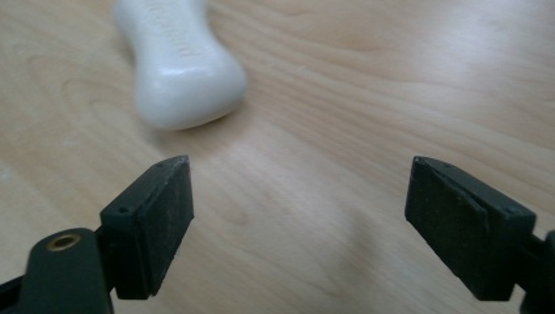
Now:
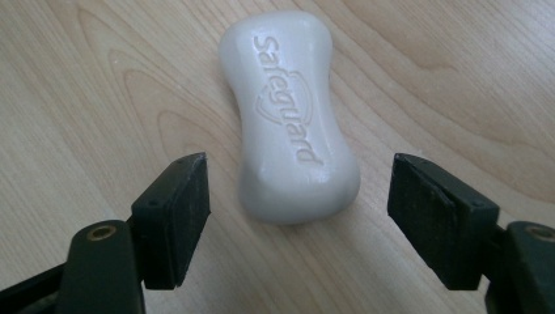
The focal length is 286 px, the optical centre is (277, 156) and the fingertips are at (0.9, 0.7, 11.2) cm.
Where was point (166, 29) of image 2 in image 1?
[70, 24]
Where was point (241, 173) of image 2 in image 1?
[136, 88]
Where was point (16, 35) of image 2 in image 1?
out of view
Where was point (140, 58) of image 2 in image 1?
[45, 46]
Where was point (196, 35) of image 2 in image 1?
[98, 25]
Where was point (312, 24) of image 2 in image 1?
out of view
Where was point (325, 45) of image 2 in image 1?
out of view
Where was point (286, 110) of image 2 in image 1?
[166, 26]
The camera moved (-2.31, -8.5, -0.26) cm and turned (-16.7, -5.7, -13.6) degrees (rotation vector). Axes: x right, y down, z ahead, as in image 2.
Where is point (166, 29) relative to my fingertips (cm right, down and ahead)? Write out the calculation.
In image 1: (70, 24)
Lens distortion: small
Corrected for the turn = (70, 24) rotated by (16.7, 5.7, 13.6) degrees = (121, -136)
Disparity in y = -136 - 29 = -165 px
Pixels from centre = -136 - 156 = -292 px
Depth = (focal length · move down - pixels from centre · move ahead) / disparity = (286 · (-8.5) - (-292) · (-0.26)) / (-165) = (-2431 - 75.92) / (-165) = -2506.92 / (-165) = 15.2 cm
Right of the camera = (x - centre x) · depth / focal length = (166 - 277) · 15.2 / 286 = -5.9 cm
Down from the camera = (y - centre y) · depth / focal length = (29 - 156) · 15.2 / 286 = -6.7 cm
From the fingertips = (right, down, depth) - fingertips = (-5.9, -6.7, 15.2) - (0.9, 0.7, 11.2) = (-6.8, -7.4, 4.0) cm
Would closing now pinch that exact spot? no
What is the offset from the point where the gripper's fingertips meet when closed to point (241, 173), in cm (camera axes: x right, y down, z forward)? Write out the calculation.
In image 1: (136, 88)
Lens distortion: small
Corrected for the turn = (136, 88) rotated by (16.7, 5.7, 13.6) degrees = (185, -36)
Disparity in y = -36 - 173 = -209 px
Pixels from centre = -36 - 156 = -192 px
Depth = (focal length · move down - pixels from centre · move ahead) / disparity = (286 · (-8.5) - (-192) · (-0.26)) / (-209) = (-2431 - 49.92) / (-209) = -2480.92 / (-209) = 11.9 cm
Right of the camera = (x - centre x) · depth / focal length = (241 - 277) · 11.9 / 286 = -1.5 cm
Down from the camera = (y - centre y) · depth / focal length = (173 - 156) · 11.9 / 286 = 0.7 cm
From the fingertips = (right, down, depth) - fingertips = (-1.5, 0.7, 11.9) - (0.9, 0.7, 11.2) = (-2.4, 0.0, 0.7) cm
Would closing now pinch that exact spot? maybe
